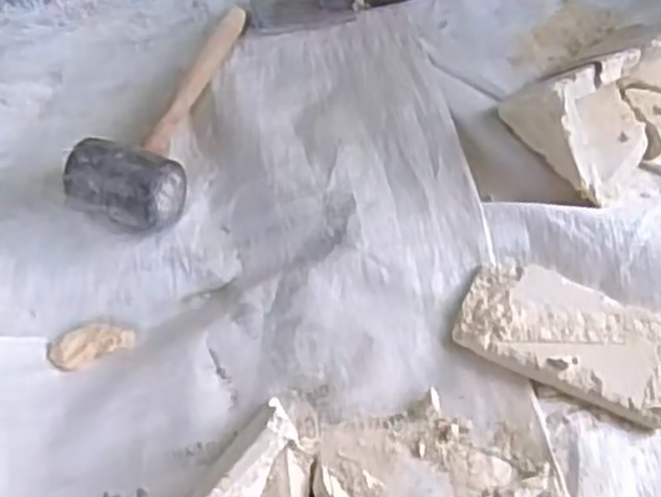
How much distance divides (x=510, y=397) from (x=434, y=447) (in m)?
0.079

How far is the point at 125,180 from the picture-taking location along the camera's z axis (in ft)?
2.498

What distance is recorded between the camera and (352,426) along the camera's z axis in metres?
0.707

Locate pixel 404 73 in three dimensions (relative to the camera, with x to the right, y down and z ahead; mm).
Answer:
(80, -186, 875)

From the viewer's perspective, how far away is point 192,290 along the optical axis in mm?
787

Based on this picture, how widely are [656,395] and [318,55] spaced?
497 millimetres

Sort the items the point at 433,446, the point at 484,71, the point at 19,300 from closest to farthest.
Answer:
the point at 433,446 → the point at 19,300 → the point at 484,71

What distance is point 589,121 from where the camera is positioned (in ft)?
2.591

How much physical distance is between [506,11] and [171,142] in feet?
1.304

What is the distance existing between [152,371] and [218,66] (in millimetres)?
343

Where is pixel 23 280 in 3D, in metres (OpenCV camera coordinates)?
(-0.279, 0.030, 0.789)

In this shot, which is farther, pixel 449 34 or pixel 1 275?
pixel 449 34

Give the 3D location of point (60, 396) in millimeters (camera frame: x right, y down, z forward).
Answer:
(-235, 130, 747)

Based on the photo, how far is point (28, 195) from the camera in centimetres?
82.6

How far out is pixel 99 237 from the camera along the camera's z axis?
0.809 m

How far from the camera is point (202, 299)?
30.87 inches

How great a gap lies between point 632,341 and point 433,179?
244 millimetres

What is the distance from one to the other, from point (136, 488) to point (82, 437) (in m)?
0.072

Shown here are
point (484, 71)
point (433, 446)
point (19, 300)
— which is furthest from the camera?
point (484, 71)

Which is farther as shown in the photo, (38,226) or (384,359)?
(38,226)

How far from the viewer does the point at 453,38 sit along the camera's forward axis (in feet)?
2.949

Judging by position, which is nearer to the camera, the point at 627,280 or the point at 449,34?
the point at 627,280

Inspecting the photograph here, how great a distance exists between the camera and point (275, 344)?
0.736 m
